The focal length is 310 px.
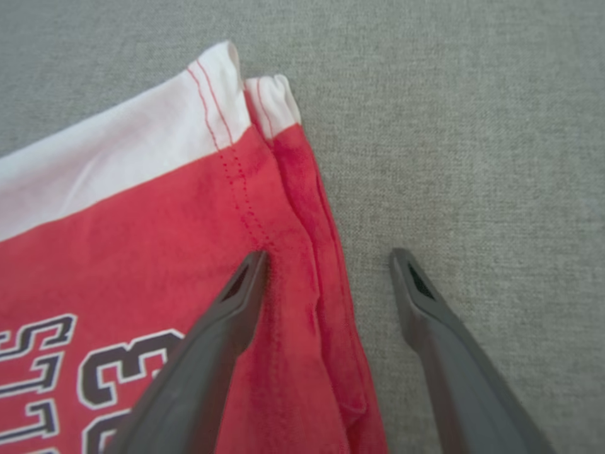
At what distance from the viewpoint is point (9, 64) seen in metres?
0.169

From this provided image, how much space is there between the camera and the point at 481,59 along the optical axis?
0.105 meters

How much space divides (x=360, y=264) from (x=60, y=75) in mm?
163

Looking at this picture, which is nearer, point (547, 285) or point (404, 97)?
point (547, 285)

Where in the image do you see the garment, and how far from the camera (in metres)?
(92, 252), 0.118 metres

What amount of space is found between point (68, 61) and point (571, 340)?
227mm

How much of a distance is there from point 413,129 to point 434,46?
0.036 meters

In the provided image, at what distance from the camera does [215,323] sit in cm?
7.9

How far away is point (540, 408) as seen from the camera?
0.072 m

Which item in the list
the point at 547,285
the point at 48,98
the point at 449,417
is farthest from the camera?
the point at 48,98

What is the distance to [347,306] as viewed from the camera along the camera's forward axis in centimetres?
9.0

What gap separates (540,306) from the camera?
0.256ft

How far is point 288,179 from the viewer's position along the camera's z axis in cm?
10.9

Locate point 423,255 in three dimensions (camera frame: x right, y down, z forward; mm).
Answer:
(36, 8, 90)

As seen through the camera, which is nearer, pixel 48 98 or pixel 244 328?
pixel 244 328

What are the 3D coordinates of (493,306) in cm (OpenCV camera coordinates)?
(5.5, 2.3, 8.1)

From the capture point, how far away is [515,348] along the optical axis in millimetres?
77

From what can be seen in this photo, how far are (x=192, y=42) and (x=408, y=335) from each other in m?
0.144
